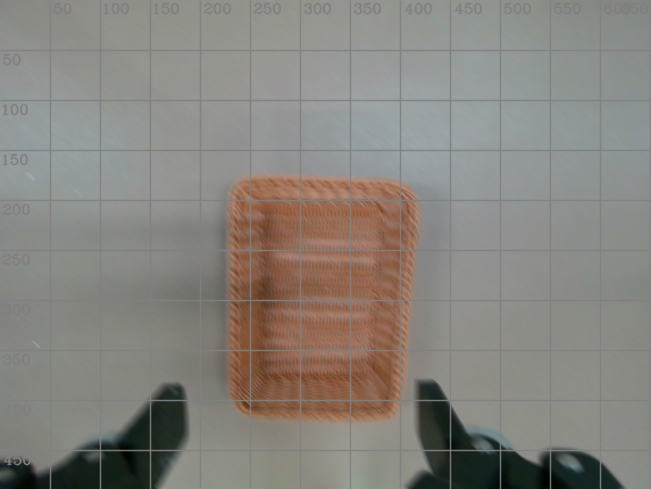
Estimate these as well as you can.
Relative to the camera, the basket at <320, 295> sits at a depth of 58.9 cm.
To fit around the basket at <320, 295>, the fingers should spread 24.4 cm.
